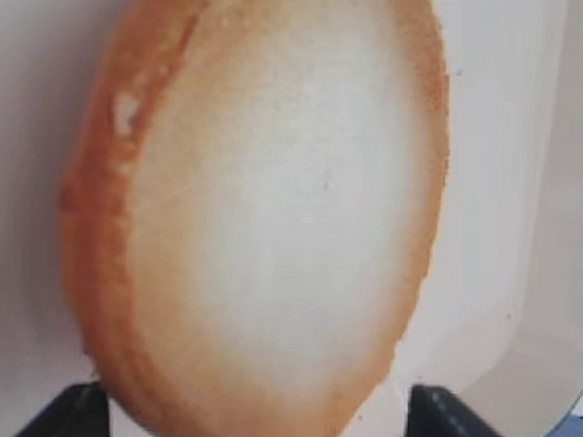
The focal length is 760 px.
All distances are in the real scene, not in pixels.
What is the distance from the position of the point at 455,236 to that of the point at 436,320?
0.025 metres

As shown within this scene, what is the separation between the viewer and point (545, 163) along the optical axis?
230 mm

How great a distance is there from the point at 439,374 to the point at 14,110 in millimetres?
156

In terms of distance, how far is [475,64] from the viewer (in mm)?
188

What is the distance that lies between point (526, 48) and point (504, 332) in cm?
9.3

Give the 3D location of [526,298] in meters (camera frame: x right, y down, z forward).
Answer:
(0.075, 0.026, 0.248)

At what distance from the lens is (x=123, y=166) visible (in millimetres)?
98

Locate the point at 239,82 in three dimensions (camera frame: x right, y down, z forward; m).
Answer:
(-0.008, -0.020, 0.111)

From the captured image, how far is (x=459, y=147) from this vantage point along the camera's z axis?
0.641 feet

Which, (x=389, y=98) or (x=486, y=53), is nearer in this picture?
(x=389, y=98)

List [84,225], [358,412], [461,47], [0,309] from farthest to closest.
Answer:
[358,412] → [461,47] → [0,309] → [84,225]

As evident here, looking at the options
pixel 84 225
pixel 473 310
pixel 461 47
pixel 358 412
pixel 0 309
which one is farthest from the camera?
pixel 473 310

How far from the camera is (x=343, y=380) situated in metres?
0.148

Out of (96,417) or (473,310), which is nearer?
(96,417)

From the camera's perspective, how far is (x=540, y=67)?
0.690ft

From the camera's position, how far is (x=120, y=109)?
0.321ft

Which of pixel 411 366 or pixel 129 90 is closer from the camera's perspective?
pixel 129 90

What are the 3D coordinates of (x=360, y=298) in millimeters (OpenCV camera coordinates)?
(13, 15, 146)

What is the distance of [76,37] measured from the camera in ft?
0.376

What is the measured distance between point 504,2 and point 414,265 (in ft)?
0.237

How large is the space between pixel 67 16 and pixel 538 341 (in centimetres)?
19.2

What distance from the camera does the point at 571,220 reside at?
23.4 cm

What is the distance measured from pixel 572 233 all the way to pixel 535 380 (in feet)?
0.165
